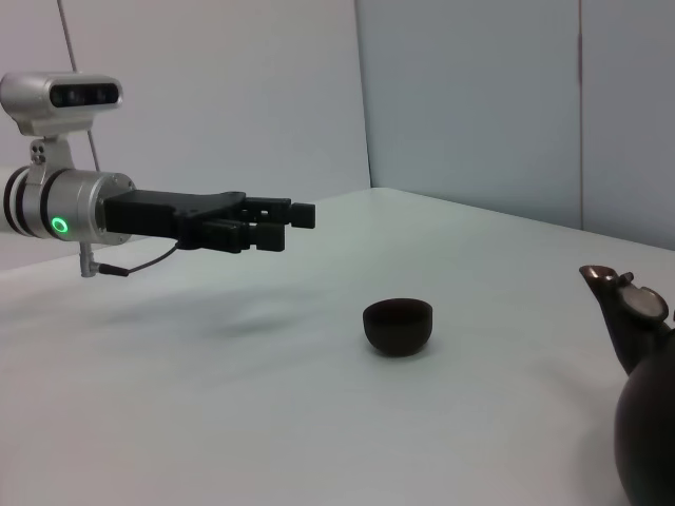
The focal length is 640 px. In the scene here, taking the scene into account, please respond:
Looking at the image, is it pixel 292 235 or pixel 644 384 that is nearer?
pixel 644 384

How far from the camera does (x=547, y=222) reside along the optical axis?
74.4cm

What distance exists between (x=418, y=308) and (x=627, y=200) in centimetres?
31.0

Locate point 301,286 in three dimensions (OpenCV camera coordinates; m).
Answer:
(-0.043, 0.031, 0.624)

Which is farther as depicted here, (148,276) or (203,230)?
(148,276)

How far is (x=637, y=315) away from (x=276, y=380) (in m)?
0.240

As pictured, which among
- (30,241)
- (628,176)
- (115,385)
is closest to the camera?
(115,385)

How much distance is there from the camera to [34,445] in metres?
0.398

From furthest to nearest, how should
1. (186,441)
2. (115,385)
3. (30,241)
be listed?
(30,241) → (115,385) → (186,441)

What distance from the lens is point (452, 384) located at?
416 millimetres

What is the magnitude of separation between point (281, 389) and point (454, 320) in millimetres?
157

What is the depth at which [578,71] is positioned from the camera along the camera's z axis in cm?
66.0

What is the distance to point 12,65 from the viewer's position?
2.440 feet

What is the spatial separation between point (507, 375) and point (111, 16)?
25.55 inches

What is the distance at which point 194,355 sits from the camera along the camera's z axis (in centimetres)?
49.7

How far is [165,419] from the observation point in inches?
16.21

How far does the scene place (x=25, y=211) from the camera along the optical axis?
488 millimetres

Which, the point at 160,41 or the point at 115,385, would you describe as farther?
the point at 160,41

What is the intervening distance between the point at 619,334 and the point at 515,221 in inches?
18.28

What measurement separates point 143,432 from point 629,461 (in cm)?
27.8

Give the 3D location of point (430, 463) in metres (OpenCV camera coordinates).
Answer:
(0.046, 0.111, 0.340)

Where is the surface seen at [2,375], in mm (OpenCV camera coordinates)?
(-265, 94, 501)

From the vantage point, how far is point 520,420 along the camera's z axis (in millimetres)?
369
